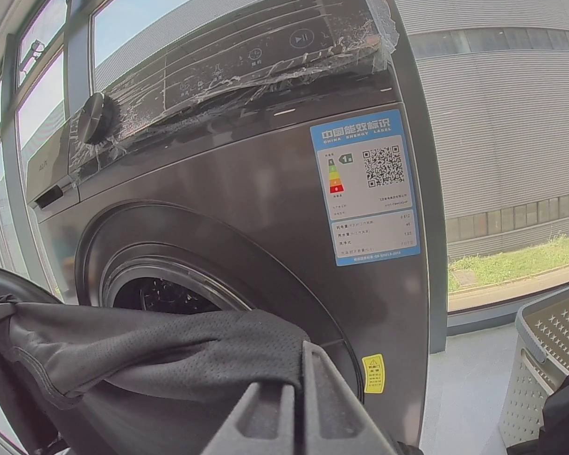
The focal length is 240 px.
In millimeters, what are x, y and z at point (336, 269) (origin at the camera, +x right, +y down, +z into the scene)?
(41, 34, 189)

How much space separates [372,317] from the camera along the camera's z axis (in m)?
0.19

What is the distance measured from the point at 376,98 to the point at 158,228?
23.7 centimetres

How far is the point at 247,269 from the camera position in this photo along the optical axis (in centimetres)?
22.0

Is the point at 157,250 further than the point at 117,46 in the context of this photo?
No

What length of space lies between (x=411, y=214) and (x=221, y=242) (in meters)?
0.16

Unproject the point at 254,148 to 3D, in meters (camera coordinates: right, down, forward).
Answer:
(-0.024, -0.061, 0.181)

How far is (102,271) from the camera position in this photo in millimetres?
297

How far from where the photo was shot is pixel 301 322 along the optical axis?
222mm

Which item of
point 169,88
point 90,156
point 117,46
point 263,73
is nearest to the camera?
point 263,73

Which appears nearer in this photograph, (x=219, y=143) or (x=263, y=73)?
(x=263, y=73)

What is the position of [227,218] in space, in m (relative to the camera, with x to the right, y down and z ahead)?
(-0.049, -0.007, 0.205)

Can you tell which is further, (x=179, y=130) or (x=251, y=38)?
(x=179, y=130)

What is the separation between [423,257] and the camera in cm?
17.0

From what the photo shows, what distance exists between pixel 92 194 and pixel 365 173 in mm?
306

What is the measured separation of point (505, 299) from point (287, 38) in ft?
3.67

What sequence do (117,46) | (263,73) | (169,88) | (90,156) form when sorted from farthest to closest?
(117,46)
(90,156)
(169,88)
(263,73)

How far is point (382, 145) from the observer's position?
0.515 ft

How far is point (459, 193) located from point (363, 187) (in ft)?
2.44

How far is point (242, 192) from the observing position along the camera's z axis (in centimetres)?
19.4

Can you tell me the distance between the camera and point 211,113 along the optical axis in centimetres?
17.8

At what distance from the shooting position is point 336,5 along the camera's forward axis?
135 millimetres

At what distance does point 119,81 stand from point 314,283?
0.29 m
